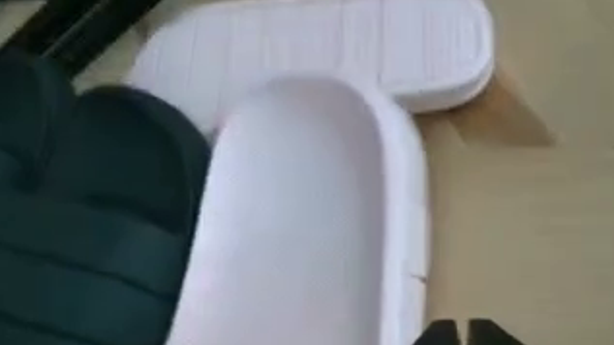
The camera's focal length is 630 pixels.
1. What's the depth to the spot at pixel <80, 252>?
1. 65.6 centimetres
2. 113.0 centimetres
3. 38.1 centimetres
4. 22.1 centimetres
4. 22.1 centimetres
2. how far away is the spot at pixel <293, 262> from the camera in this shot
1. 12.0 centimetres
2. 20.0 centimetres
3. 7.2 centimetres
2. 20.0 centimetres
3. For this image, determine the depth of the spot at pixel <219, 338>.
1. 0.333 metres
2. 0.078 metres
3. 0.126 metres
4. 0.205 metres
4. 0.205 metres
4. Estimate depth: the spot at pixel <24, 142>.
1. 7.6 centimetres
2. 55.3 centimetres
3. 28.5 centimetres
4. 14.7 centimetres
3. 28.5 centimetres
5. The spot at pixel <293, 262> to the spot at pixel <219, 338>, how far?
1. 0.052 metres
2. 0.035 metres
2. 0.035 metres
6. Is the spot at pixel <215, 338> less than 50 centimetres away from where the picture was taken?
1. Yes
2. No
1. Yes
